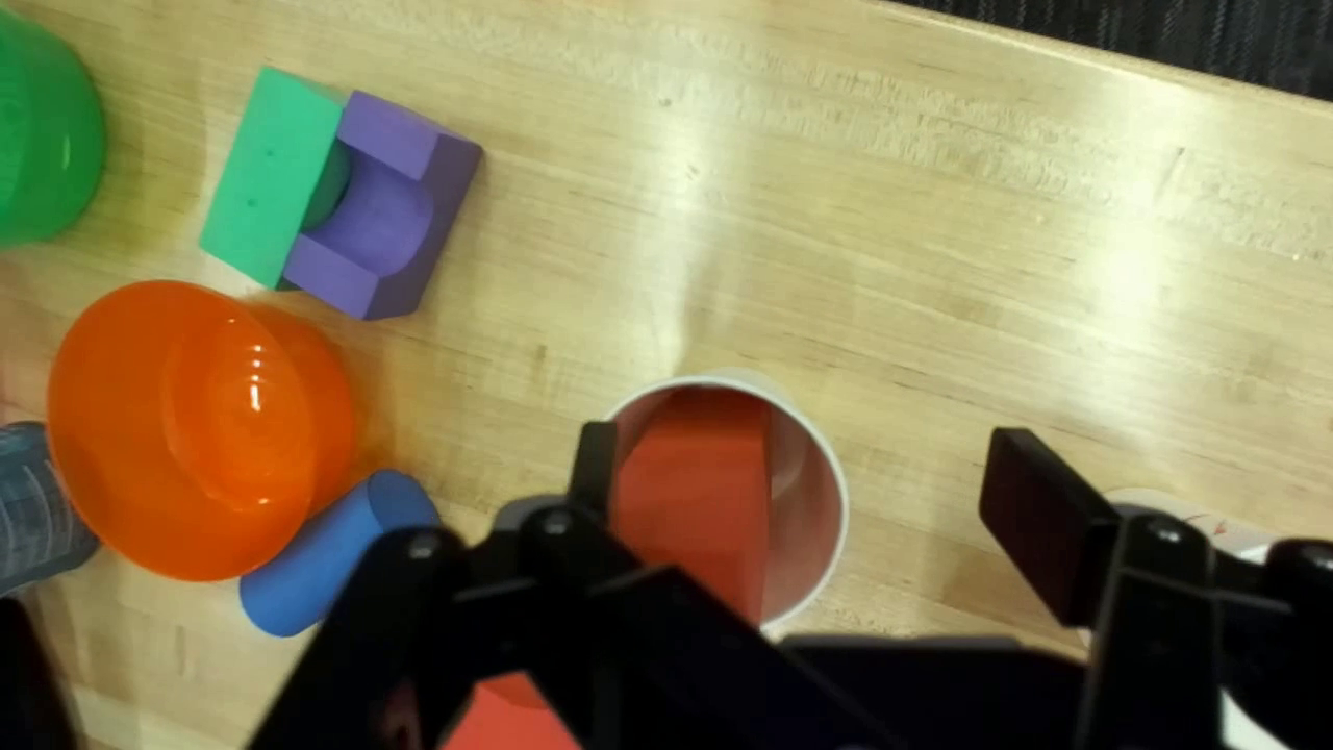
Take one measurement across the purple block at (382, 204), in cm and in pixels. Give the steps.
True size ≈ 7.7 cm
Opposite edges: (340, 310), (419, 116)
Apparent size = √((419 - 340)² + (310 - 116)²) = 209 px
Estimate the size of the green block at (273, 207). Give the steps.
True size ≈ 7.6 cm
Opposite edges: (249, 275), (318, 84)
Apparent size = √((318 - 249)² + (275 - 84)²) = 203 px
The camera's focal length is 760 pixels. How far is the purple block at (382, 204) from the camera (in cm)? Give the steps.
Depth = focal length × true size / apparent size = 760 × 7.7 / 209 = 28.0 cm
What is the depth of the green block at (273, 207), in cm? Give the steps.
Depth = focal length × true size / apparent size = 760 × 7.6 / 203 = 28.5 cm
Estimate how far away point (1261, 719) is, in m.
0.112
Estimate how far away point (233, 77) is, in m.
0.321
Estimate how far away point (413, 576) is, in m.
0.102
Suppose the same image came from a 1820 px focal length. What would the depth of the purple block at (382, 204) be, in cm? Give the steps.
Depth = focal length × true size / apparent size = 1820 × 7.7 / 209 = 67.1 cm
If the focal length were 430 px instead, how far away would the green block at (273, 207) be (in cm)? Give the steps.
Depth = focal length × true size / apparent size = 430 × 7.6 / 203 = 16.1 cm
